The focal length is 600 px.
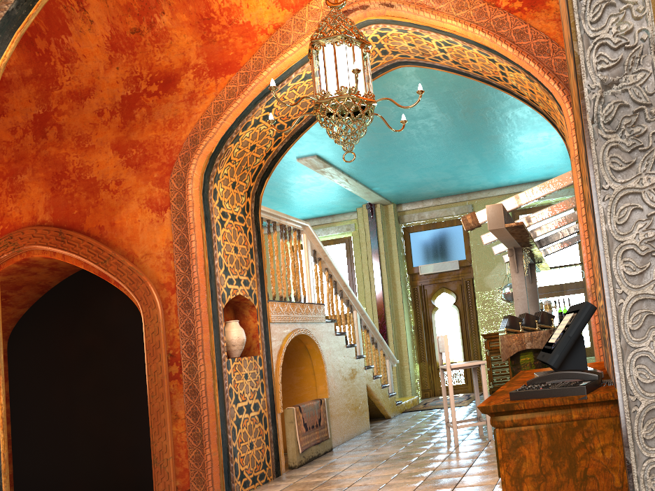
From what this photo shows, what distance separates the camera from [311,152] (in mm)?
9829

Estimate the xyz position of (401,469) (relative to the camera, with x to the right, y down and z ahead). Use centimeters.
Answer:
(76, 230, 598)

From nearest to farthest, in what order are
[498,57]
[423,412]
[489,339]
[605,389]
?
1. [605,389]
2. [498,57]
3. [423,412]
4. [489,339]

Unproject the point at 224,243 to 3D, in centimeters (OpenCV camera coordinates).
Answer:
(-101, -1, 660)

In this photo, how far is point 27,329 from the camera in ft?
26.3

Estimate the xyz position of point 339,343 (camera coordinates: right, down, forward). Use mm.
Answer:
(187, 1430, 8836)

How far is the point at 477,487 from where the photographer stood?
474 cm

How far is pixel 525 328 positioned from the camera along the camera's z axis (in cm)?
628

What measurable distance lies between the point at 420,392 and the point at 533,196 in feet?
26.1

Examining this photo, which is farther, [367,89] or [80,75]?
[80,75]

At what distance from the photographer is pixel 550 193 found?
20.1ft

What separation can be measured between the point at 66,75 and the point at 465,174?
271 inches

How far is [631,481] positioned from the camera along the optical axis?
5.45 feet

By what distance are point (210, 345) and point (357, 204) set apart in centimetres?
777

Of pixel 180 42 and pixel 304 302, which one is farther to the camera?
pixel 304 302

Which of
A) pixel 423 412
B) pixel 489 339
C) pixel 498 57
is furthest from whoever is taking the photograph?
pixel 489 339

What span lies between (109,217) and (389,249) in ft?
24.6

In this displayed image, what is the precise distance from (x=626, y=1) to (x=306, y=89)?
505 cm

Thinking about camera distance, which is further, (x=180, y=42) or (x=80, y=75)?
(x=80, y=75)

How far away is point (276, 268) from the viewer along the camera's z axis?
777 cm

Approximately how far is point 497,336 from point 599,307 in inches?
386

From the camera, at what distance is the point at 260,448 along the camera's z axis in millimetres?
6553

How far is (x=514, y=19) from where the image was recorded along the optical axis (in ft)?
17.2
